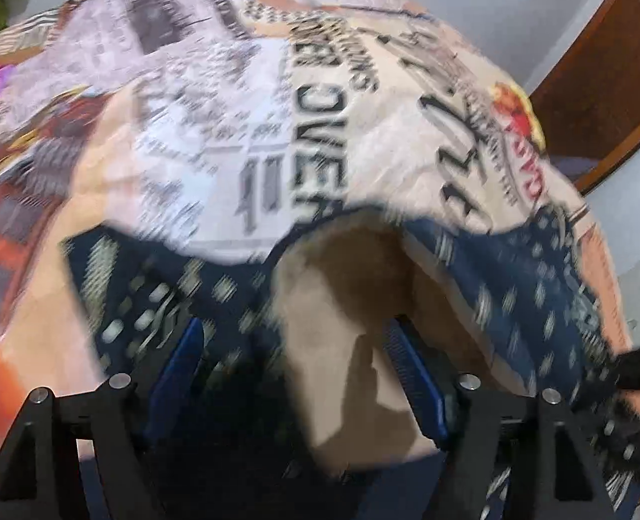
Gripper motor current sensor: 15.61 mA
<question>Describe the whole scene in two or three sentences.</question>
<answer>A black gripper with blue pads on its fingers is over a navy patterned cloth item with a beige inside. The item lies on a colorful printed fabric covered in lettering and newspaper-like designs. Part of a brown wooden object and a pale wall or floor show at the upper right.</answer>
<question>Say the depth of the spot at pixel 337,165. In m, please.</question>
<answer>0.232 metres</answer>
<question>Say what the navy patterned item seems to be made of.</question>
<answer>Woven fabric, probably cotton</answer>
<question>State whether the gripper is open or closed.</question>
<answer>The gripper is open, with its two fingers spread apart.</answer>
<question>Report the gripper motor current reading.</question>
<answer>15.61 mA</answer>
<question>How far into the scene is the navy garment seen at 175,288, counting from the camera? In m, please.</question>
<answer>0.176 metres</answer>
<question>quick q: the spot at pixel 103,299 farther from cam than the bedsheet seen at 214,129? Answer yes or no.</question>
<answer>no</answer>
